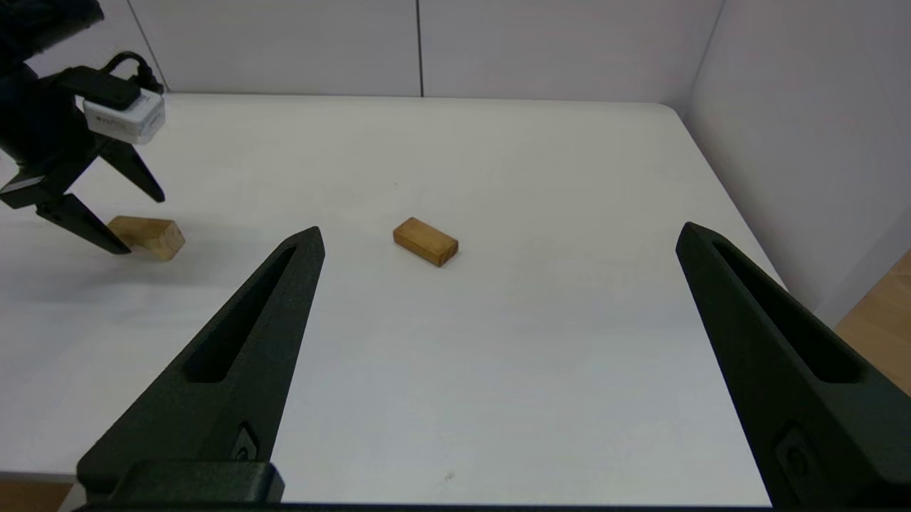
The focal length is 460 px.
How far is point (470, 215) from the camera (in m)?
0.489
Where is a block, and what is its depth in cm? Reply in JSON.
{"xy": [428, 242], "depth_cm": 42.7}
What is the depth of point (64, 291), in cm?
40.4
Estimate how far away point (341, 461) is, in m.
0.295
